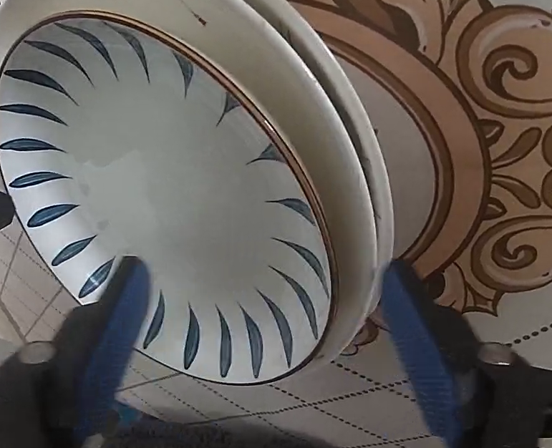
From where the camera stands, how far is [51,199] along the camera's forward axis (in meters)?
0.21

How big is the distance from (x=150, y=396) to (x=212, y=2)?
376 millimetres

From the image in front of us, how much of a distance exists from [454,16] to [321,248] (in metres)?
0.09

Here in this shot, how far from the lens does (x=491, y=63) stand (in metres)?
0.12

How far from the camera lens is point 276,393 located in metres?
0.28

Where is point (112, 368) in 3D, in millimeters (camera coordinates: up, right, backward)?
(-33, -35, -89)

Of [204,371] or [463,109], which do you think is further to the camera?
[204,371]

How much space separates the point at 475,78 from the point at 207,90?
88mm

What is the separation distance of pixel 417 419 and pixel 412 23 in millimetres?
219

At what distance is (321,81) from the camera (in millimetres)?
108

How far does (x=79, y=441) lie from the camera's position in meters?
0.07

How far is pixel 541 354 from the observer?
0.18 meters

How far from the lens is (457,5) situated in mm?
115

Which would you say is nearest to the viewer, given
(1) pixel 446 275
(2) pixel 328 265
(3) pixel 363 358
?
(2) pixel 328 265

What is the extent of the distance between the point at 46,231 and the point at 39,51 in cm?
10.9

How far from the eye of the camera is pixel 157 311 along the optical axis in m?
0.23

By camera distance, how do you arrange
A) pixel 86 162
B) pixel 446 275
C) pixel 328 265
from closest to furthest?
pixel 328 265, pixel 446 275, pixel 86 162

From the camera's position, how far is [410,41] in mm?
128

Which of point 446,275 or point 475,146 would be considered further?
point 446,275

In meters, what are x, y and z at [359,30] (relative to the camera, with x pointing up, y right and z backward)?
(0.063, 0.028, -0.133)

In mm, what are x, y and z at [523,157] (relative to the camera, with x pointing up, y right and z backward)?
(20, 85, -133)

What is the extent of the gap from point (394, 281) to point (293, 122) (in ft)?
0.16

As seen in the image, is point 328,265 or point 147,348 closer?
point 328,265
